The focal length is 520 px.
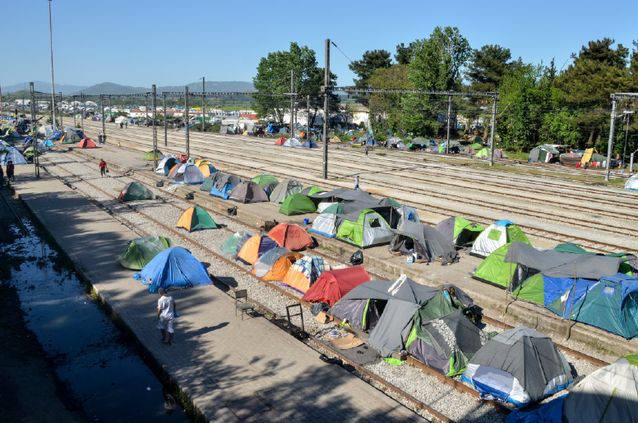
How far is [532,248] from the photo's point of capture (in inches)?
624

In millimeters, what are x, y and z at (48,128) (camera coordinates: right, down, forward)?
(-37032, -11369, 71232)

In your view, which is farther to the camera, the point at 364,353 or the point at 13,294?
the point at 13,294

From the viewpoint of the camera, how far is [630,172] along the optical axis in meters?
40.2

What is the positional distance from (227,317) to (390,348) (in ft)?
15.2

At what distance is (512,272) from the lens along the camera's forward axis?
15.4 metres

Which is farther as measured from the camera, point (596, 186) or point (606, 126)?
point (606, 126)

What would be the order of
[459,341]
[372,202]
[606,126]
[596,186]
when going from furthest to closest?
[606,126], [596,186], [372,202], [459,341]

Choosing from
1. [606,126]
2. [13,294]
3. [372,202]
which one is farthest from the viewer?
[606,126]

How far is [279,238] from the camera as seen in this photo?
2014 centimetres

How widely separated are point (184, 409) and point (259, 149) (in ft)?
161

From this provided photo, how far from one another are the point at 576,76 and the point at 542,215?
3874 cm

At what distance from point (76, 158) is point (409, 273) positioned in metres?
43.0

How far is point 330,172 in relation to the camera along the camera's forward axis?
131 ft

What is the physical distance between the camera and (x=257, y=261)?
17.6 m

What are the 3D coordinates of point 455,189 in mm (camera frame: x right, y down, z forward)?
(9038, -1467, 33835)

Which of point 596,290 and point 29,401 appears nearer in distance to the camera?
point 29,401

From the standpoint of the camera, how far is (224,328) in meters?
13.4

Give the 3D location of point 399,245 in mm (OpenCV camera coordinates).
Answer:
(3056, 1269, 19393)

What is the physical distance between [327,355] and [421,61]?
57336 mm

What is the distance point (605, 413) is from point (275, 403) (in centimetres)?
593

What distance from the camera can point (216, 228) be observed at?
78.5 ft

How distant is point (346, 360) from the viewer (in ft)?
39.1
